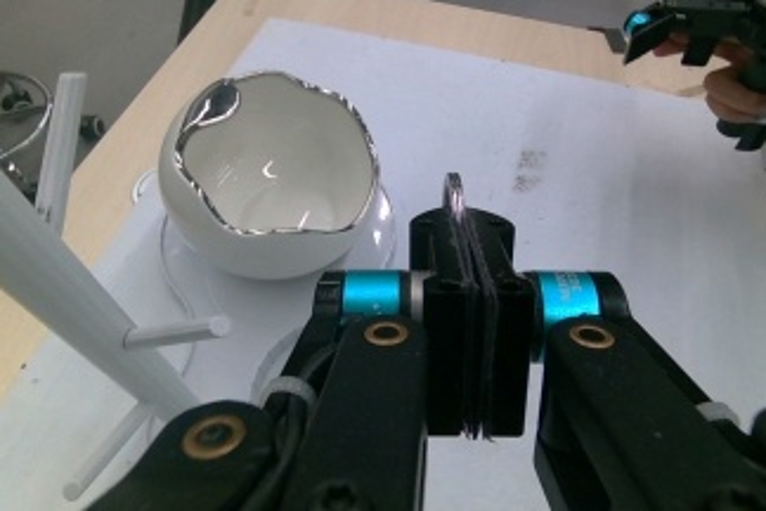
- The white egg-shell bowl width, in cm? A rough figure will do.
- About 13 centimetres, judging by the image.
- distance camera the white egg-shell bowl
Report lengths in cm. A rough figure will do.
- 36 centimetres or so.
